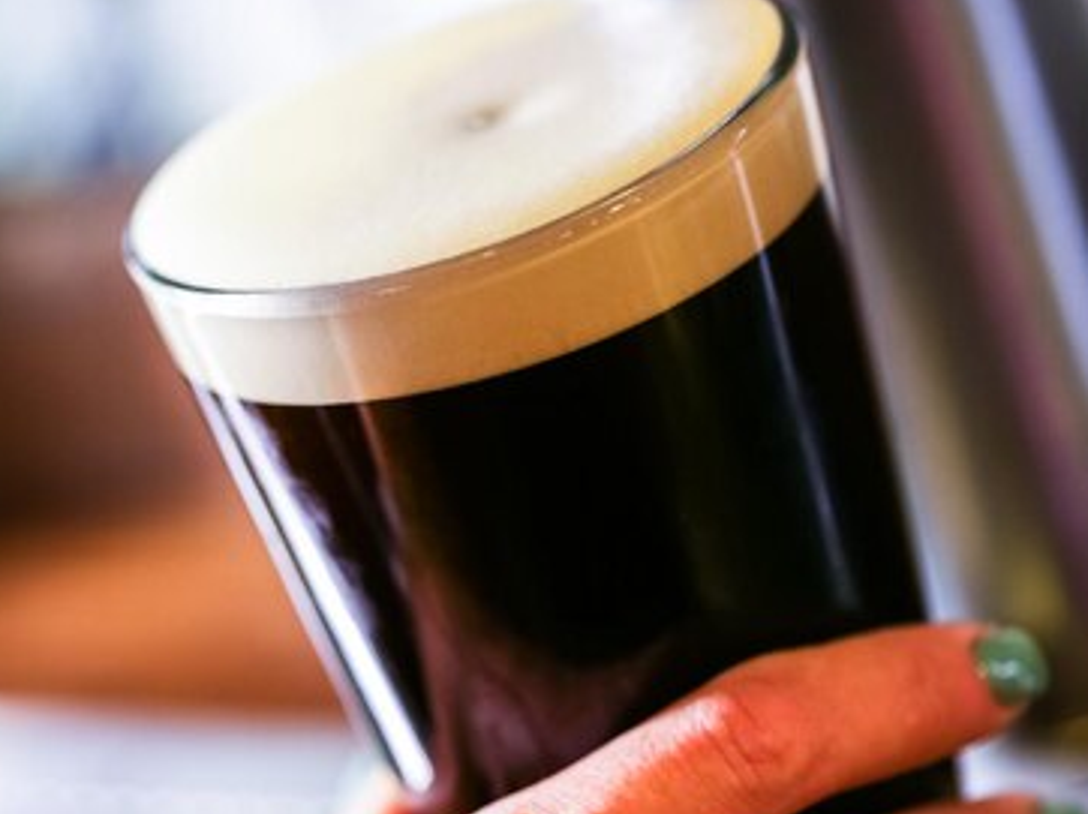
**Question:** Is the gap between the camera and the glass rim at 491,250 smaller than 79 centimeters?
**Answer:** yes

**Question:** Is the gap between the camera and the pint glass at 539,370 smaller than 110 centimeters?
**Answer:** yes

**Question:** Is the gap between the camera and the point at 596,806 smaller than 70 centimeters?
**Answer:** yes

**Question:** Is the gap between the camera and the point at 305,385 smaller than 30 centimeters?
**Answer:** no

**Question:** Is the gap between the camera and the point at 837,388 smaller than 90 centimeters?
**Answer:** yes

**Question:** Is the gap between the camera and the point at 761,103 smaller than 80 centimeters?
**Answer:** yes

